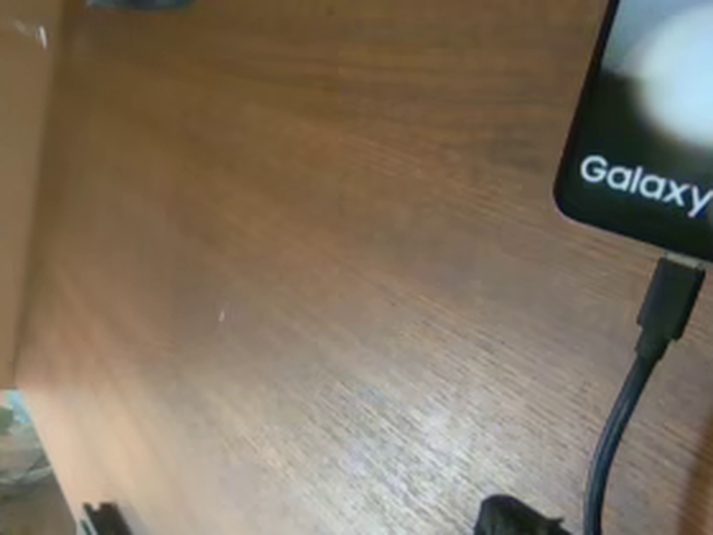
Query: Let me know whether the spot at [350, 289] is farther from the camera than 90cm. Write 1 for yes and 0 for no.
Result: 0
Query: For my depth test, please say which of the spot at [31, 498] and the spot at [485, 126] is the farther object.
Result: The spot at [31, 498]
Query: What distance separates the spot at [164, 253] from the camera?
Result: Roughly 53.6cm
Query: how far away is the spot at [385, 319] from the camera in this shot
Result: Roughly 34.5cm
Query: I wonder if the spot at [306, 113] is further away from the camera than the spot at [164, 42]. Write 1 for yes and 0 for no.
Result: 0
